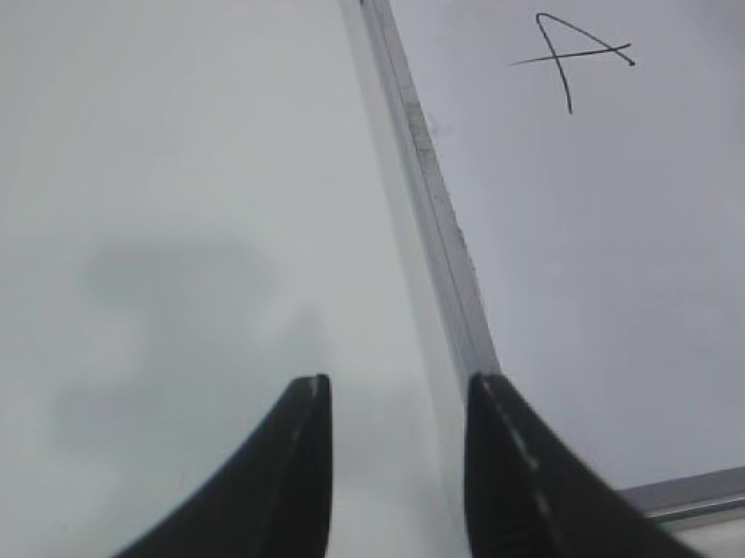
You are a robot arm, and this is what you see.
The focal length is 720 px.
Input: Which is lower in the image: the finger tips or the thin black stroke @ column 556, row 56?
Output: The finger tips are lower in the image.
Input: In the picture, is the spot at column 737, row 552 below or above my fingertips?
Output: The spot at column 737, row 552 appears below the fingertips in the picture.
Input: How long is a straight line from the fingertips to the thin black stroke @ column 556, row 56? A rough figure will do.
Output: Measured at the fingertips, my distance to the thin black stroke @ column 556, row 56 is 17 in.
